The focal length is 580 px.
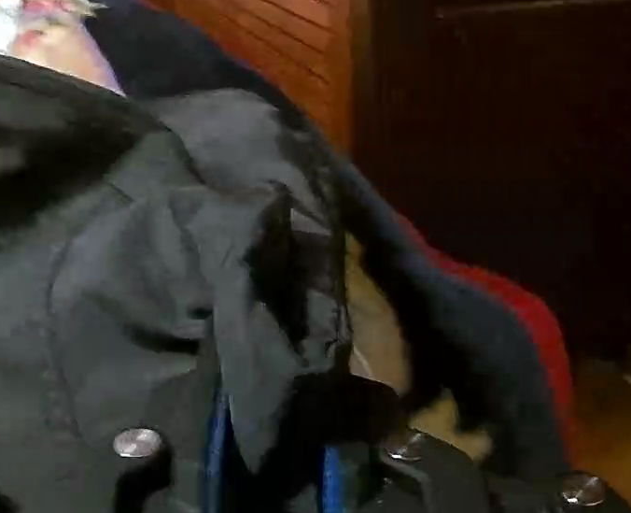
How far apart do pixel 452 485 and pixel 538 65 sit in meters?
0.381

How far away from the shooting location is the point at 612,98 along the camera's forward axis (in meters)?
0.436

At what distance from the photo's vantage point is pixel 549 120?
0.420m

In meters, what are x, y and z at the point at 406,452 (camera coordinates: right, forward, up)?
(0.013, 0.079, -0.027)

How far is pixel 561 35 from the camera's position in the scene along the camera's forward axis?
37.9cm

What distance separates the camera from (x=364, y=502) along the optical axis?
0.238ft

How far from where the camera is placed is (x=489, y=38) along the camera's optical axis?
1.180 ft

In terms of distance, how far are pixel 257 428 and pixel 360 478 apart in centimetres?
1.6

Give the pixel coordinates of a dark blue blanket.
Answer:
(466,298)

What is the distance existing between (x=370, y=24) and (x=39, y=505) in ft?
1.056

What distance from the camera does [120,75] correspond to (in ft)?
1.676

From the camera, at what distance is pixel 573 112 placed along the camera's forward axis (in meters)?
0.426

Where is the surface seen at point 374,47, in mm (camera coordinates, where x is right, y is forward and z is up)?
(37, 337, 124)

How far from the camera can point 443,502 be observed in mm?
69
